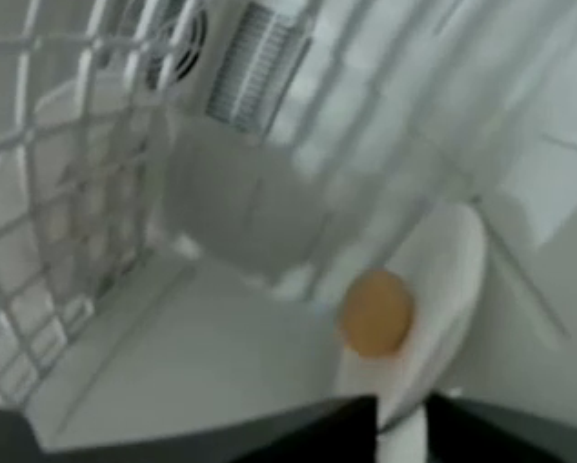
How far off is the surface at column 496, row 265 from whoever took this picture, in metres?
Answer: 0.100 m
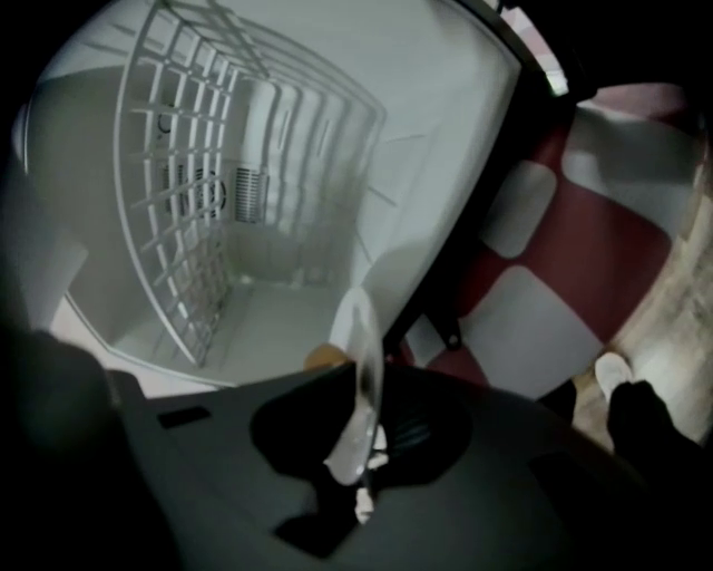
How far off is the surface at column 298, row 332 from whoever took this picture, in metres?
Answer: 0.263 m
